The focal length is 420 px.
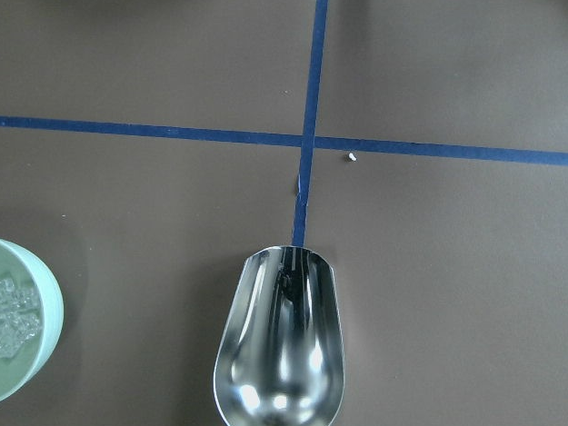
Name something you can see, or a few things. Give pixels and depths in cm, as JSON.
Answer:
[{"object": "empty metal scoop", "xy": [281, 353], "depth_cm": 32.9}]

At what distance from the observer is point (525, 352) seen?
0.327 m

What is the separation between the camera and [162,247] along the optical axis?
0.371 meters

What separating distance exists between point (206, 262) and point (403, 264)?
166mm

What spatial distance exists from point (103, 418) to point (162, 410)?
0.182ft

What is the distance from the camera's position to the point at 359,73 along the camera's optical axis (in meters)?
0.353

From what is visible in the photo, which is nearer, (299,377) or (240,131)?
(299,377)

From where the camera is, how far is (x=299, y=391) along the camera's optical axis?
1.066 ft

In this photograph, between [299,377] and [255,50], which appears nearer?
[299,377]

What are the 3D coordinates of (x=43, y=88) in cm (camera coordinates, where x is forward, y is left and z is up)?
(39.3, 22.5, 11.6)

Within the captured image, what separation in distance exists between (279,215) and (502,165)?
18.4cm

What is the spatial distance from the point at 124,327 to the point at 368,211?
235 millimetres

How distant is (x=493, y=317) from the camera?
0.331 metres

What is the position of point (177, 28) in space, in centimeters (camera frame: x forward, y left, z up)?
(37.7, 9.5, 16.5)

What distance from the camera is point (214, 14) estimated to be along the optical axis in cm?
37.3

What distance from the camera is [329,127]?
0.355 m

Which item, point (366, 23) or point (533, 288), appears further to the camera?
point (366, 23)

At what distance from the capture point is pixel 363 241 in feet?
1.139
